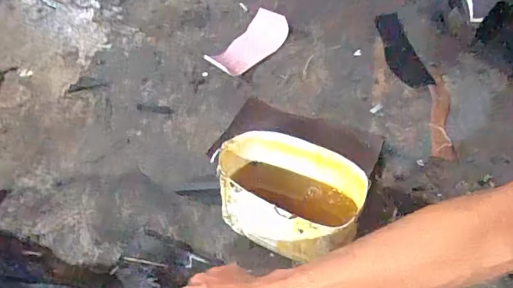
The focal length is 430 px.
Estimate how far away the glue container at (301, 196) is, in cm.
61.2
